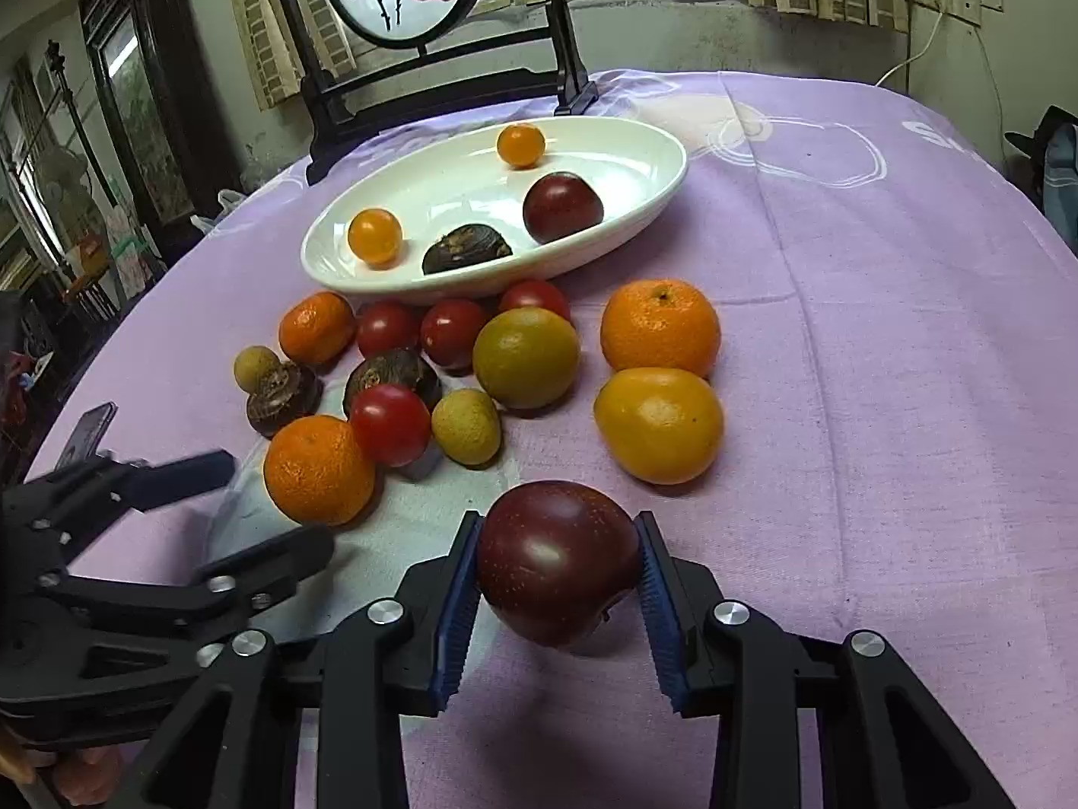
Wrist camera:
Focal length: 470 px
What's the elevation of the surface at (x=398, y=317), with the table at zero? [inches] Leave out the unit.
0.9

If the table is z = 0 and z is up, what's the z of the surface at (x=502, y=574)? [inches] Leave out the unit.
1.8

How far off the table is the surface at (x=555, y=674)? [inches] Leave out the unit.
0.0

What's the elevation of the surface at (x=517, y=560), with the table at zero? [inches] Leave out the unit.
1.9

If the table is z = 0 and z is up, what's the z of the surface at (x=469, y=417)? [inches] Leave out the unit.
0.7

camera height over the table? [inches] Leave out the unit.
5.3

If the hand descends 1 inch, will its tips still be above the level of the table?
No.

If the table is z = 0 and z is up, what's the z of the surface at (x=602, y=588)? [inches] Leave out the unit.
1.6

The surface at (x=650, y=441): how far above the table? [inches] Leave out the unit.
0.9

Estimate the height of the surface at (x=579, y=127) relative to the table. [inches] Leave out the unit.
1.0

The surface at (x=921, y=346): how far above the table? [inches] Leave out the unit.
0.0

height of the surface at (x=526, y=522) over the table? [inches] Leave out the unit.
1.9

